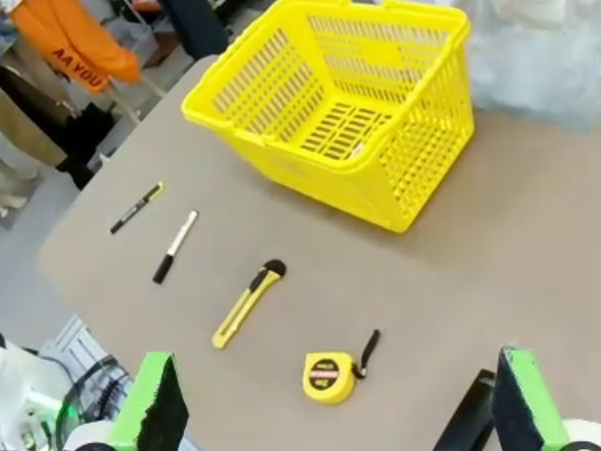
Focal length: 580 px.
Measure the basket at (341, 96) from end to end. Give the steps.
Real span ≈ 29.9 cm
Opposite edges: (283, 183), (407, 3)
Apparent span = √((407 − 283)² + (183 − 3)²) = 219 px
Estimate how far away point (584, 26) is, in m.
0.769
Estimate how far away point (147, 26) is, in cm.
343.0
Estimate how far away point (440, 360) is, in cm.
61.5
